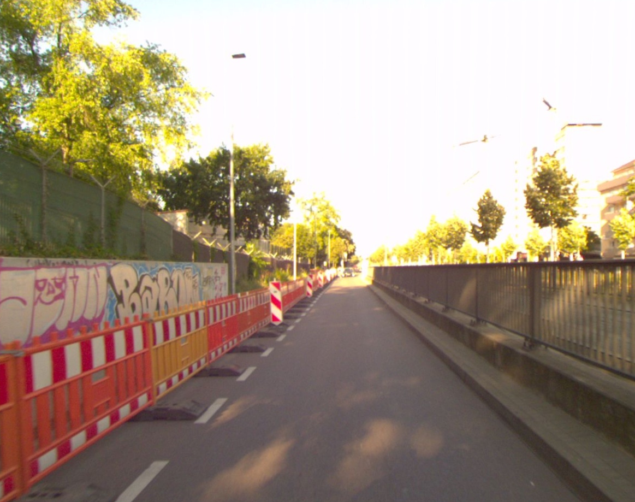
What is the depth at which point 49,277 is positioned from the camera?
8284 millimetres

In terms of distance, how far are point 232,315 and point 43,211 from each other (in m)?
4.90

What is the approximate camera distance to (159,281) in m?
12.8

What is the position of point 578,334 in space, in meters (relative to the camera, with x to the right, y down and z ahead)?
(2.38, 0.75, 4.34)

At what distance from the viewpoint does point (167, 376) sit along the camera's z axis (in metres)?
6.00

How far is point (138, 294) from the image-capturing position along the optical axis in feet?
37.8

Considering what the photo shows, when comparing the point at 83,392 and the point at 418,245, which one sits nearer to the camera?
the point at 83,392

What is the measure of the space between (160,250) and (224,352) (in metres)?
9.43

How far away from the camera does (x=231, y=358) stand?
30.8 feet

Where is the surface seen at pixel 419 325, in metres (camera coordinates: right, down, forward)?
(2.55, 1.85, 12.09)

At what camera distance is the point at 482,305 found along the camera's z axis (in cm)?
747

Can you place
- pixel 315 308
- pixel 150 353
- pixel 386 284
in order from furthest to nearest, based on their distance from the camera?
pixel 386 284, pixel 315 308, pixel 150 353

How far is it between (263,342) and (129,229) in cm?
601

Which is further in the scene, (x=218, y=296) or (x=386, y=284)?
(x=386, y=284)

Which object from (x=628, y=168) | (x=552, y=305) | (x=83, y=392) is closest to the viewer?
(x=83, y=392)

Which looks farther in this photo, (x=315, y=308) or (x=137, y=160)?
(x=137, y=160)

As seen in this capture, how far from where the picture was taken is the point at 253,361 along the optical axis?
9331 mm

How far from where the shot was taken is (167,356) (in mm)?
5966

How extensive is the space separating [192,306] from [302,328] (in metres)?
3.66

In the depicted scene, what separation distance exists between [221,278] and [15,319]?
11.4 meters

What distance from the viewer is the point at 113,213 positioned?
45.4ft

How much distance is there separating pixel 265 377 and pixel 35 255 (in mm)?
5887

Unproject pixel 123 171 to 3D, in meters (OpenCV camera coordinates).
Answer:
(-12.87, -5.23, 34.45)
